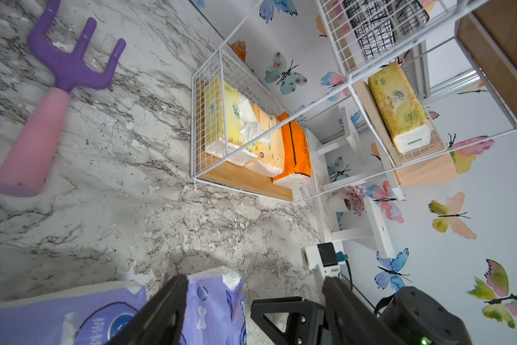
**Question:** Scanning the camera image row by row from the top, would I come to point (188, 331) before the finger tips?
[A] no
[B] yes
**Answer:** A

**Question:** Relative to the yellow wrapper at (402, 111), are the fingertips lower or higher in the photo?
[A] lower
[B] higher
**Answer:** A

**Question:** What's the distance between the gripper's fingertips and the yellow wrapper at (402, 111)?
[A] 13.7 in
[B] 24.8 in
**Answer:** A

